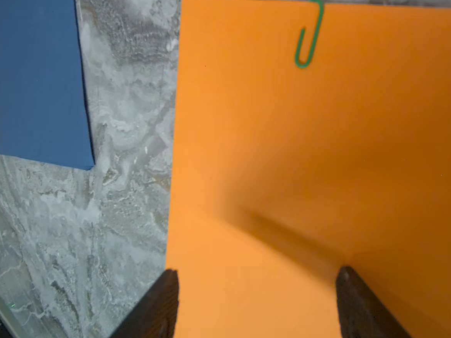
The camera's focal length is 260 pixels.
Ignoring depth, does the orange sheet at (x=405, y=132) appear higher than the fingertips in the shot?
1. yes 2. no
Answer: 1
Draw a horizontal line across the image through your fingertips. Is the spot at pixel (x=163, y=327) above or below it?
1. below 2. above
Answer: 1
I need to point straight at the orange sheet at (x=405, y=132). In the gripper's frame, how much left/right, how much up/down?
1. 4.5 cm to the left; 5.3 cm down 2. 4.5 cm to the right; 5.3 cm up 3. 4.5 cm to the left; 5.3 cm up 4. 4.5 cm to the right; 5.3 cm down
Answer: 2
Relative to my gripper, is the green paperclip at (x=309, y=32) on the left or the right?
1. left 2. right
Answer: 2
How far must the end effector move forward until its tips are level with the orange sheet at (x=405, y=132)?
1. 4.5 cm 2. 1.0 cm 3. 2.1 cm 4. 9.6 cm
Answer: 2
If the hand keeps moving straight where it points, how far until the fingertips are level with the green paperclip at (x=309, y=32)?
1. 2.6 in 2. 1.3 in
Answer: 2
